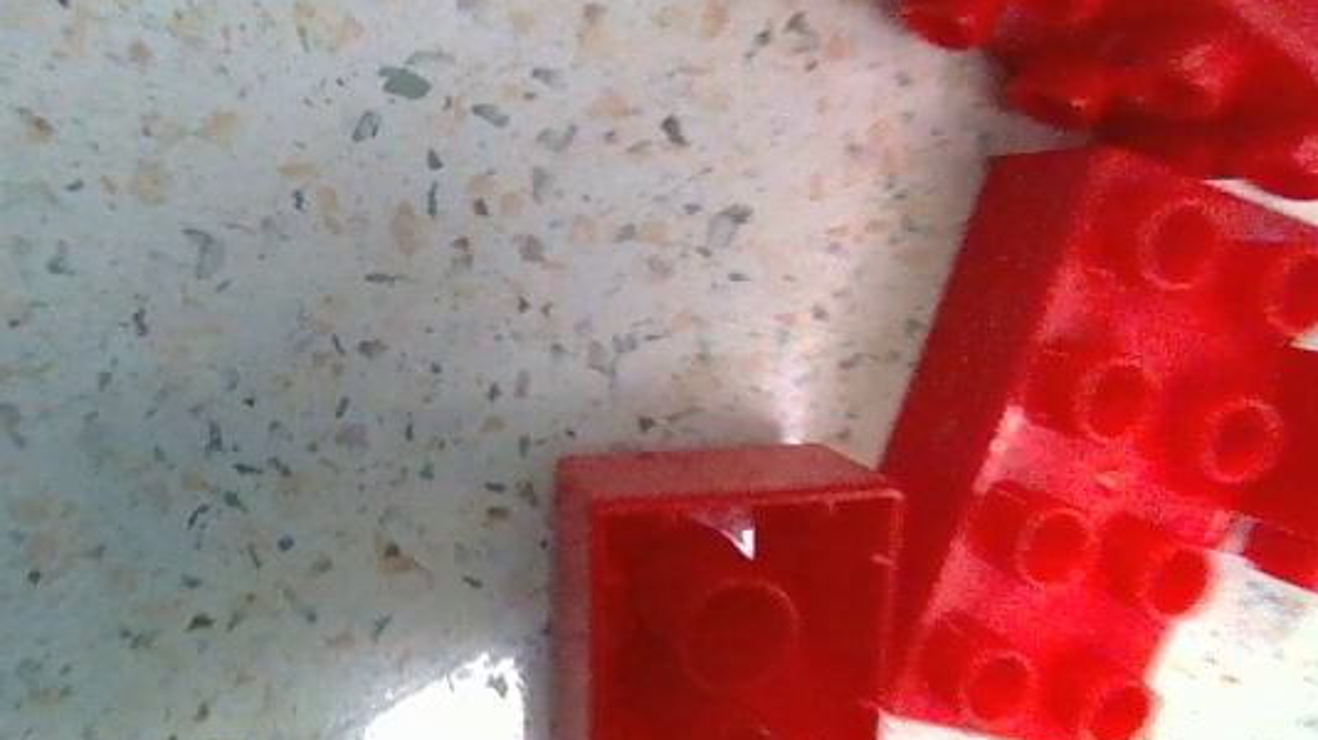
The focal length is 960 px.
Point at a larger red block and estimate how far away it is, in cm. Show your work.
Location: (1089, 425)
Edges: (985, 728), (1186, 179)
Apparent span = √((1186 - 985)² + (728 - 179)²) = 585 px
Real span ≈ 6.4 cm
Depth = focal length · real span / apparent span = 960 · 6.4 / 585 = 10.5 cm
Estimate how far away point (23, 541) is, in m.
0.104
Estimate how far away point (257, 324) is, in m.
0.103
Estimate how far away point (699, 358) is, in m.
0.112
